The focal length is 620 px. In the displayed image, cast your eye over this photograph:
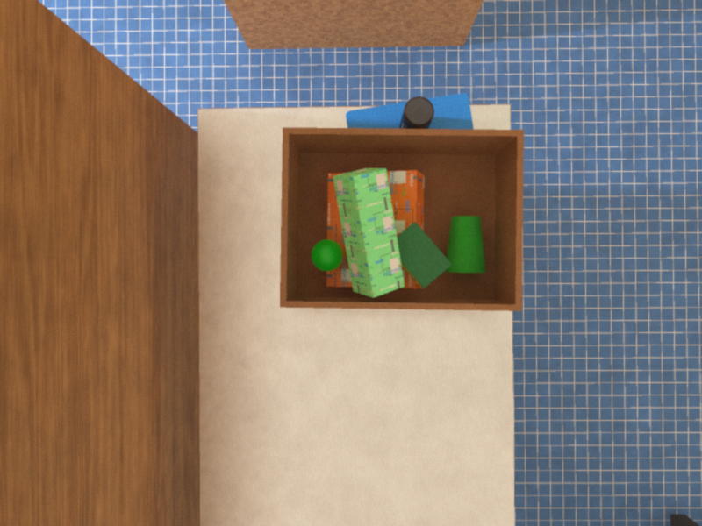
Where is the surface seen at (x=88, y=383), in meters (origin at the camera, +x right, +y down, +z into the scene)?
(-0.371, 0.170, 0.879)

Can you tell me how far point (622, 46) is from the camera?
180.9 centimetres

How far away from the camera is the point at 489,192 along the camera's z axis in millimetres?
1197

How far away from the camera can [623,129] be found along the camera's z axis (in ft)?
5.925

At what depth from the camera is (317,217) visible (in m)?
1.203

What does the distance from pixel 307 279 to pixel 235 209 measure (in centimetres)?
19.4

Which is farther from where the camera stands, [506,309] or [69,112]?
[506,309]

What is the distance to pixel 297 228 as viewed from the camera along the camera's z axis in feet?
3.890

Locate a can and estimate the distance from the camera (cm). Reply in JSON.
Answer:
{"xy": [417, 114], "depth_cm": 106.9}

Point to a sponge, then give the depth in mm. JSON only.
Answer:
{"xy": [420, 256], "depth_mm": 1054}

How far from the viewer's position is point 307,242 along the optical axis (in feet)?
3.947

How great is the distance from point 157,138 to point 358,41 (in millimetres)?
810

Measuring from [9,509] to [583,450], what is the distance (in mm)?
1553

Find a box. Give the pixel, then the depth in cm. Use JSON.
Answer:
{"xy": [369, 231], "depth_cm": 99.4}

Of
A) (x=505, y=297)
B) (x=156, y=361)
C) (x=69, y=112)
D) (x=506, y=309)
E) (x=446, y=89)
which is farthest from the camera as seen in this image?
(x=446, y=89)

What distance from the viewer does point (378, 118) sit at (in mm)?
1205

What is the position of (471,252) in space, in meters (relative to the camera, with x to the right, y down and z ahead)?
(0.218, -0.018, 1.126)

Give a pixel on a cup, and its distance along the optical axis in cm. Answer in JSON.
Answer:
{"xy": [466, 245], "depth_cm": 112.7}

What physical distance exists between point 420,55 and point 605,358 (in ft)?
3.373

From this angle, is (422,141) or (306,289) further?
(306,289)

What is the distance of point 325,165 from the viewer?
120.4cm
